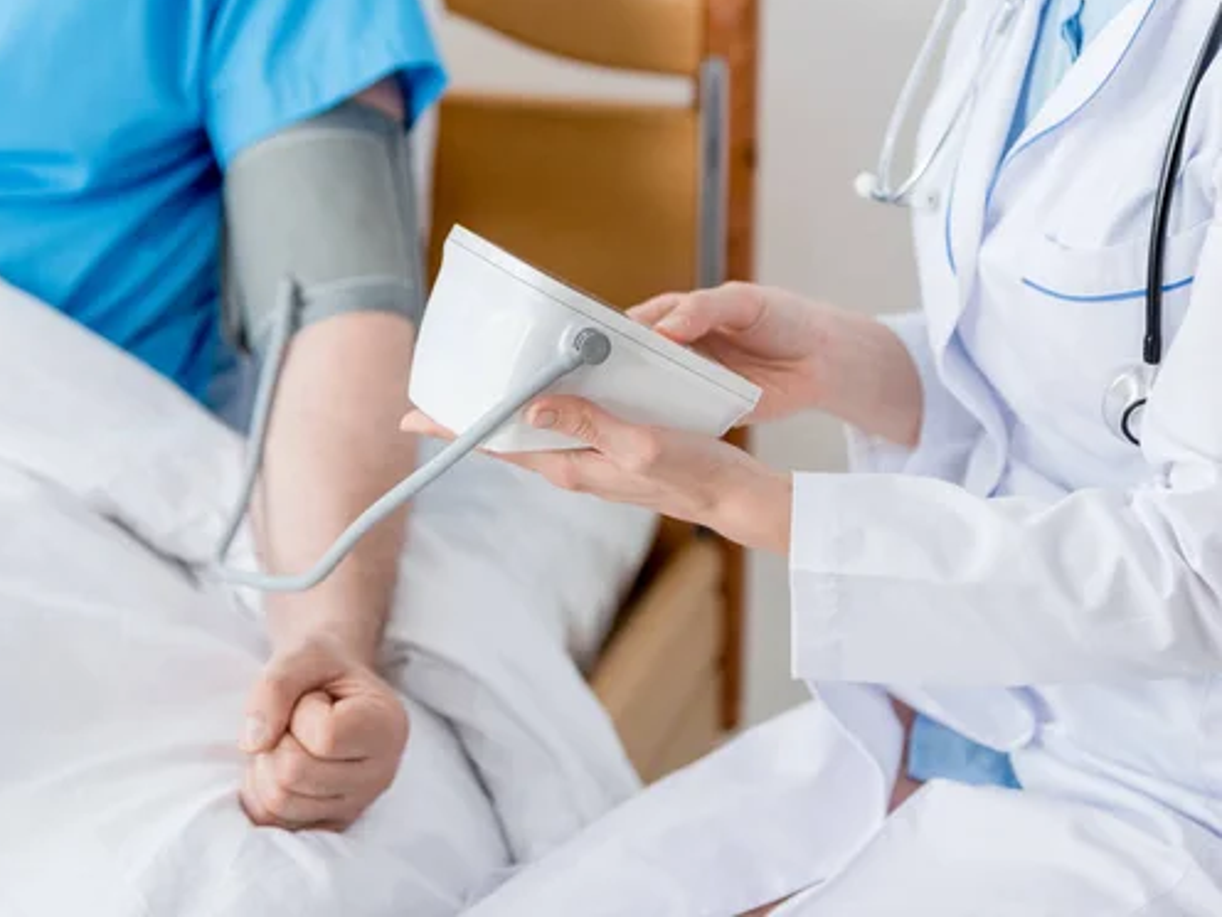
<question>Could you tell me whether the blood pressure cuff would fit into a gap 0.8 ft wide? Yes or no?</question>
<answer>yes</answer>
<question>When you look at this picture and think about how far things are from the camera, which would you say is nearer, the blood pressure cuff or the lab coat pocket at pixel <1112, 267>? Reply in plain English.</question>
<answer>Of the blood pressure cuff and the lab coat pocket at pixel <1112, 267>, the one in front from the camera's view is the lab coat pocket.</answer>
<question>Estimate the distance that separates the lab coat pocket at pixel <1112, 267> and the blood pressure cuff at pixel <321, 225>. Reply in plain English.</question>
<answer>The distance separating the lab coat pocket at pixel <1112, 267> and the blood pressure cuff at pixel <321, 225> is roughly 1.9 ft.</answer>
